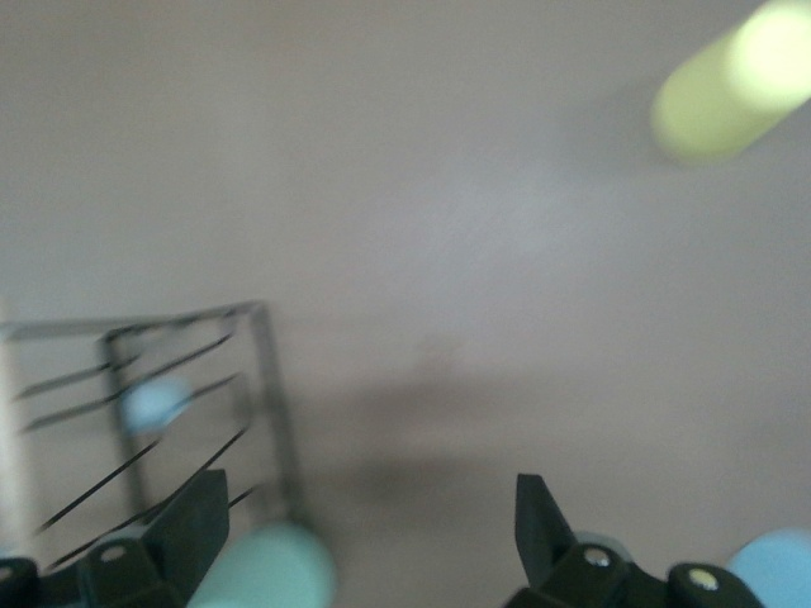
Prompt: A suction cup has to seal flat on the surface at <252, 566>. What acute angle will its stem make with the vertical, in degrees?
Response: 81

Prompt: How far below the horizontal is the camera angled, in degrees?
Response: 84

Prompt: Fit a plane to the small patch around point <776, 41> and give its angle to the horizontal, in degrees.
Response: 8

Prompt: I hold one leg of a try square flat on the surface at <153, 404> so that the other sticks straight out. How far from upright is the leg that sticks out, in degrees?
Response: 1

